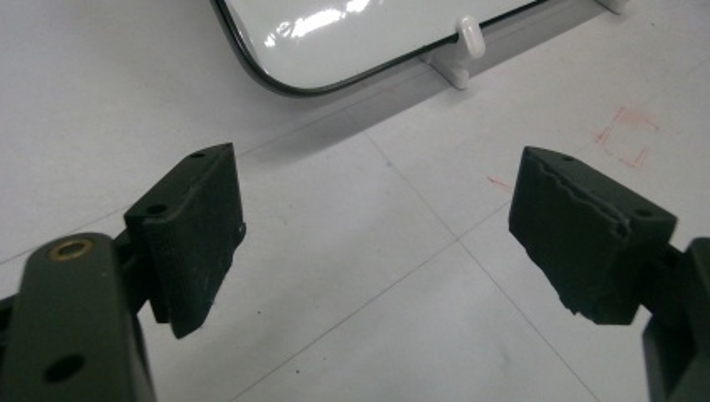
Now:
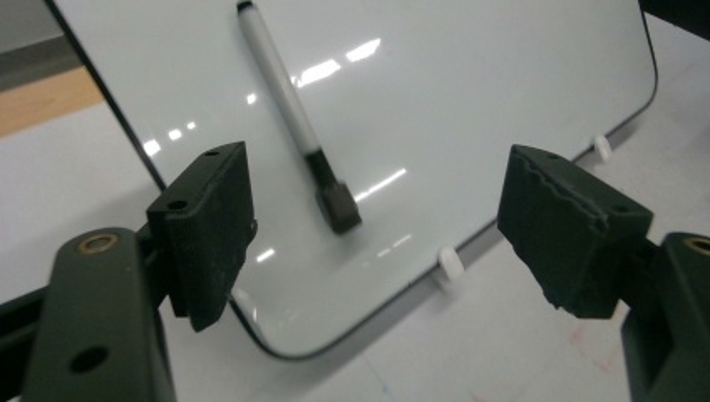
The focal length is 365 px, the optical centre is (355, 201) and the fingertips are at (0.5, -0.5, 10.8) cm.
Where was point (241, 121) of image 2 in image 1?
out of view
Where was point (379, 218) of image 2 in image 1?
out of view
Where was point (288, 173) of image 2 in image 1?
out of view
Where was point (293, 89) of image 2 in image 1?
out of view
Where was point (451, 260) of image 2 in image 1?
[472, 31]
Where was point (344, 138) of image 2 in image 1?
out of view
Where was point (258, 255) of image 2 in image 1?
out of view
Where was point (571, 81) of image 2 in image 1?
out of view
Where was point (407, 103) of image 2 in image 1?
out of view
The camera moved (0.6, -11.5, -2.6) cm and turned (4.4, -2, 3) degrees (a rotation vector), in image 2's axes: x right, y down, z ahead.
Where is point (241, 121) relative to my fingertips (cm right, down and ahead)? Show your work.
Match in image 1: out of view, so can't triangulate
Depth by eye ≈ 17.3 cm
Right of the camera = (x - centre x) · depth / focal length = (241 - 355) · 17.3 / 365 = -5.4 cm
Down from the camera = (y - centre y) · depth / focal length = (121 - 201) · 17.3 / 365 = -3.8 cm
From the fingertips = (right, down, depth) - fingertips = (-5.4, -3.8, 17.3) - (0.5, -0.5, 10.8) = (-5.9, -3.3, 6.5) cm
If I closed now, would that point be between the fingertips? no
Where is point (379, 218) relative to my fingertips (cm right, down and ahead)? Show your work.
Match in image 1: out of view, so can't triangulate
Depth by eye ≈ 20.4 cm
Right of the camera = (x - centre x) · depth / focal length = (379 - 355) · 20.4 / 365 = 1.3 cm
Down from the camera = (y - centre y) · depth / focal length = (218 - 201) · 20.4 / 365 = 1.0 cm
From the fingertips = (right, down, depth) - fingertips = (1.3, 1.0, 20.4) - (0.5, -0.5, 10.8) = (0.8, 1.5, 9.6) cm
If I closed now, would that point be between the fingertips? no
